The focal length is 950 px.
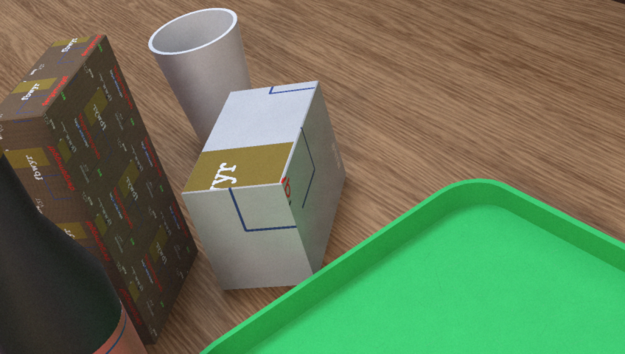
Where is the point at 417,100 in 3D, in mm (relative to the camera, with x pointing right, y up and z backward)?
(85, 62, -765)

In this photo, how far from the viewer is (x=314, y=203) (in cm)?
62.5

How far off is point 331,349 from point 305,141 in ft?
0.459

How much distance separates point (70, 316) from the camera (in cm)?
42.3

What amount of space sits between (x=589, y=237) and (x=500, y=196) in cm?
7.5

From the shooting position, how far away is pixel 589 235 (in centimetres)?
55.7

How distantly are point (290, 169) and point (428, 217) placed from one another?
0.103 meters

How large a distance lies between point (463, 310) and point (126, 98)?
9.66 inches

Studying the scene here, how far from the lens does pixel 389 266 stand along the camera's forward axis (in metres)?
0.605

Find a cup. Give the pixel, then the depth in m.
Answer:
(202, 66), 0.723 m

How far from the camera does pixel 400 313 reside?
1.863ft

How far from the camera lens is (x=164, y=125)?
33.19 inches

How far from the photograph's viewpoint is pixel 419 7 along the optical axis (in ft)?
2.952

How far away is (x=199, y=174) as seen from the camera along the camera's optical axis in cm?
60.0

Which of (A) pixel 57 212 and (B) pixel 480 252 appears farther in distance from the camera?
(B) pixel 480 252

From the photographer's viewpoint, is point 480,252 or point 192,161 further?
point 192,161

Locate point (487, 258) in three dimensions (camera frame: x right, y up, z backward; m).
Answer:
(0.108, -0.050, -0.587)

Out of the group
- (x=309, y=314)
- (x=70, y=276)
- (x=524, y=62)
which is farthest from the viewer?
(x=524, y=62)
